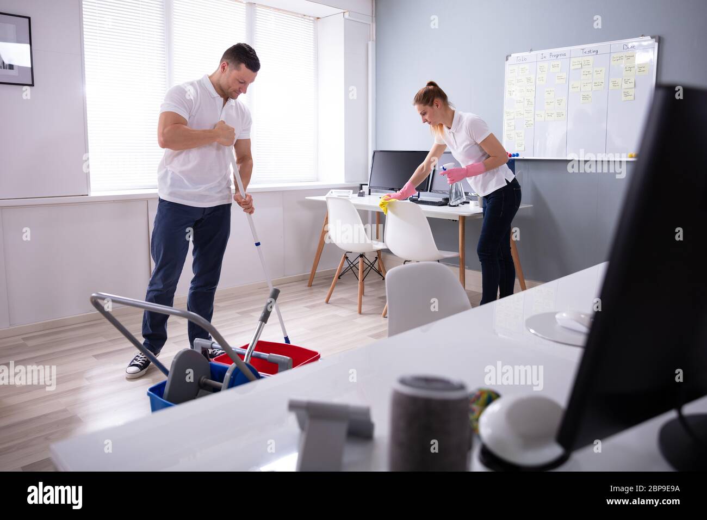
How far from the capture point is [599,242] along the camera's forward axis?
3.89m

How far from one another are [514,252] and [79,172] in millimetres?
2964

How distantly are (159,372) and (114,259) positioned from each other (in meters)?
1.17

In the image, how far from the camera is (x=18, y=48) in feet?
10.3

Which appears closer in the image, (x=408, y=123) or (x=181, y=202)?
(x=181, y=202)

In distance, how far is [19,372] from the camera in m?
2.76

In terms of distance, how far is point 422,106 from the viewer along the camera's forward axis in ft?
9.98

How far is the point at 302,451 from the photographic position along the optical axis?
64cm

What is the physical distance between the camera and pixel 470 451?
2.24ft

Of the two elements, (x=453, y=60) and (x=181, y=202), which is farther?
(x=453, y=60)

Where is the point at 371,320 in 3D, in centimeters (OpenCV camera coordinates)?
(12, 40, 372)

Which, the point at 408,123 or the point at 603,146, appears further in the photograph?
the point at 408,123

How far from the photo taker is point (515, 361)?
1.01m

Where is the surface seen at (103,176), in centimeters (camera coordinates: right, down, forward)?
(-172, -58, 393)

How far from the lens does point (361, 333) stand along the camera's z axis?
3.44 m

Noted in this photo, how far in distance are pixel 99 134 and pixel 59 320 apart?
1276 mm

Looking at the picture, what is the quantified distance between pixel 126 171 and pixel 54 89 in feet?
2.74

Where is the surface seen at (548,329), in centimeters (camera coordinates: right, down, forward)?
(40, 14, 116)

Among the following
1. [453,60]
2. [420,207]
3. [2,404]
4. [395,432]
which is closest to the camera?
[395,432]

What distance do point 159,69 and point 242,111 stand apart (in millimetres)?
1705

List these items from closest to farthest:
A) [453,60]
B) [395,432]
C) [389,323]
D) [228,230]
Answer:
[395,432], [389,323], [228,230], [453,60]

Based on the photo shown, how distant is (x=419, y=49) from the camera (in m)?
4.79
